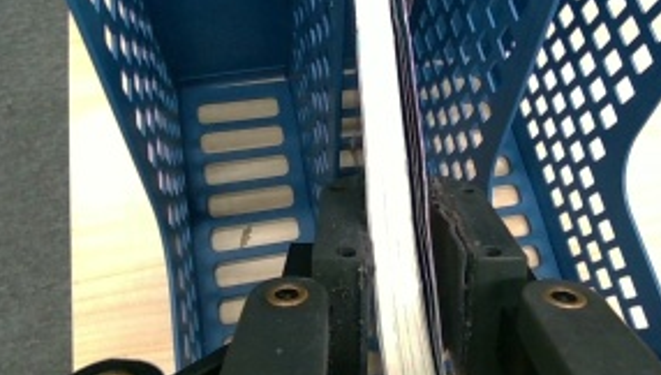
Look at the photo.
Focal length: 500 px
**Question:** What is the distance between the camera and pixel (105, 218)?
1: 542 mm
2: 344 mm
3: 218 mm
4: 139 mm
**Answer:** 2

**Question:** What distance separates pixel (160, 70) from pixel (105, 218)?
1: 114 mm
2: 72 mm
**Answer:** 1

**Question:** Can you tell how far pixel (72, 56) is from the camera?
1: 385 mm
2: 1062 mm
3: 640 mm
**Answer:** 1

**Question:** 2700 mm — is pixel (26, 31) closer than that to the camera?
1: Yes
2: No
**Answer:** 1

